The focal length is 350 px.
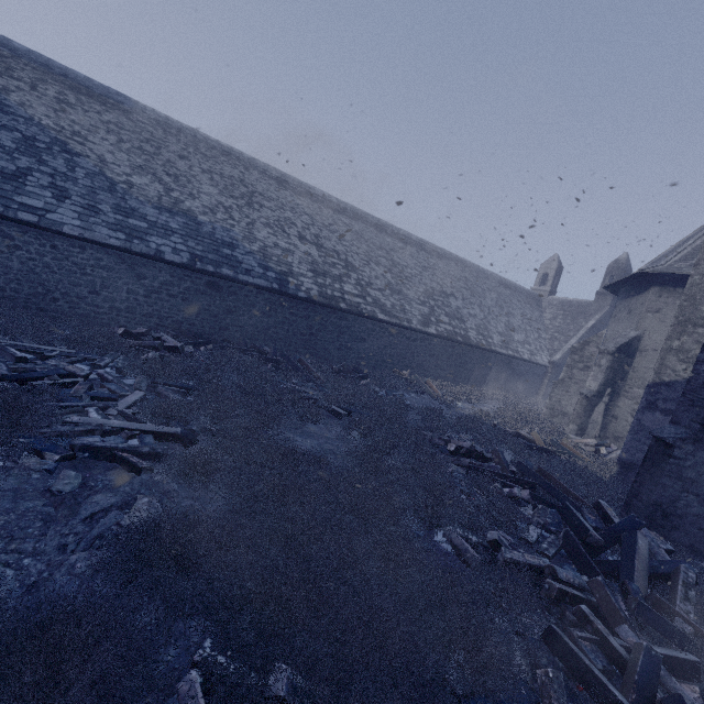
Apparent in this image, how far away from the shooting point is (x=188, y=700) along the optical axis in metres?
2.23

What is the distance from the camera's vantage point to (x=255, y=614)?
2.90 meters

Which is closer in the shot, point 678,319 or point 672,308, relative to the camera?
point 678,319

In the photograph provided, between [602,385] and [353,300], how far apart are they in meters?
10.6

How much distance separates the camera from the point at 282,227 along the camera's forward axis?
16375 mm

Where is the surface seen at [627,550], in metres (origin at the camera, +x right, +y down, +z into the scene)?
(4.10, 2.95, 5.24)

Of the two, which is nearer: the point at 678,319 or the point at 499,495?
the point at 499,495

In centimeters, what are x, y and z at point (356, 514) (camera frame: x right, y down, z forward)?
(7, 218, 473)

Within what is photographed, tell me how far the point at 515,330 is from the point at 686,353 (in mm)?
16480

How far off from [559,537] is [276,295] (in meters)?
11.8

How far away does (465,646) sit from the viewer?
321 cm

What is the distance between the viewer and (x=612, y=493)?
8.20 meters

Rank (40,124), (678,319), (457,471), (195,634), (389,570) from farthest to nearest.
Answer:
(40,124) → (678,319) → (457,471) → (389,570) → (195,634)

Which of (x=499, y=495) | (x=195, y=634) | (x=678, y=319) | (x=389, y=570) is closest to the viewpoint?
(x=195, y=634)

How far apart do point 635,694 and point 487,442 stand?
7358 mm

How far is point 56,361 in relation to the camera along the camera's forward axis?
24.1 feet

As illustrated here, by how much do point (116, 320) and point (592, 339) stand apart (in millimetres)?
19837

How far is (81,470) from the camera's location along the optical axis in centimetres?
447

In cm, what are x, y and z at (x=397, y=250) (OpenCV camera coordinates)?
(289, -645, 2231)

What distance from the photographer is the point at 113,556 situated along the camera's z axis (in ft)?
10.4

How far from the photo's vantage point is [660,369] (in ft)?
31.3

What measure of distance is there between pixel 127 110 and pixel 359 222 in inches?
481
